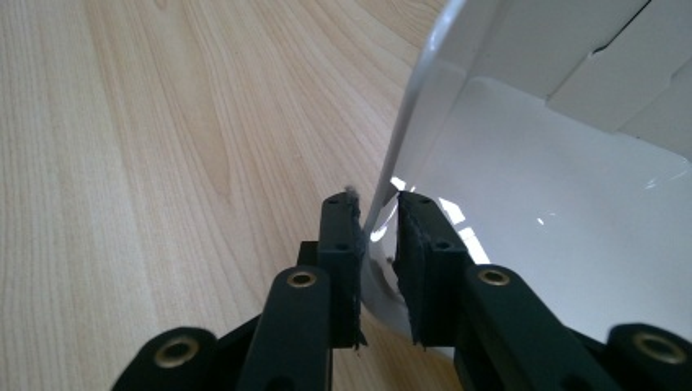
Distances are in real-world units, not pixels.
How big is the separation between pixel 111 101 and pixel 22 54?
0.06 metres

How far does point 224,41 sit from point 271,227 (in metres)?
0.12

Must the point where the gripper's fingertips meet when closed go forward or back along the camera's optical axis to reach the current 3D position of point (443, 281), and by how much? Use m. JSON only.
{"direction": "back", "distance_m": 0.038}

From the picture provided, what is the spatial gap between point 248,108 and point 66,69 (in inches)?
4.07

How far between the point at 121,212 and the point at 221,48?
11.1 cm

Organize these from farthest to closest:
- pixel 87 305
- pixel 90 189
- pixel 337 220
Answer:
pixel 90 189, pixel 87 305, pixel 337 220

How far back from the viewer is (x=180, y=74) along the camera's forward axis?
0.644 feet

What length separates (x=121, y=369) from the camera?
12.8 cm

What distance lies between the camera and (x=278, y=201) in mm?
164

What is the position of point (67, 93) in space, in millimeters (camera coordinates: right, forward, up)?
(-145, 184, 53)

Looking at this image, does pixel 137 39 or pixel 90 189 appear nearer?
pixel 90 189

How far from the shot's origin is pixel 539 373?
0.05m

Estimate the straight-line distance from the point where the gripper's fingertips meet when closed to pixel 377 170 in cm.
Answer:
6.7

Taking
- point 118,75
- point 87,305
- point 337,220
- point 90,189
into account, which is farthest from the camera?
point 118,75

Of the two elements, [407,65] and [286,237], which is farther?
[407,65]

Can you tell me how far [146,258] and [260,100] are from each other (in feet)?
0.32

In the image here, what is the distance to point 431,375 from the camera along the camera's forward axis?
131 millimetres

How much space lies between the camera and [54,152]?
0.548 feet

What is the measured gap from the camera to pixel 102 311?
13.6 cm

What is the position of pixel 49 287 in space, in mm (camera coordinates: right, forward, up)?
(-117, 139, -37)

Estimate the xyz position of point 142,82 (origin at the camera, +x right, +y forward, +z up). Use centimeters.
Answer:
(-11.0, 19.1, 6.1)

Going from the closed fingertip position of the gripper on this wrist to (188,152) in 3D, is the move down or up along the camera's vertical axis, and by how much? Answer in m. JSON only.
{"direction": "up", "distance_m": 0.027}

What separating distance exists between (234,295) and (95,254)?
0.201 feet

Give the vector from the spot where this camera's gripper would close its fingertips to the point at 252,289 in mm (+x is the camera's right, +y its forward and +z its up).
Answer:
(-47, 32, -32)

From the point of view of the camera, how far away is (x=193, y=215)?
0.516 feet

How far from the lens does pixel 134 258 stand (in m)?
0.15
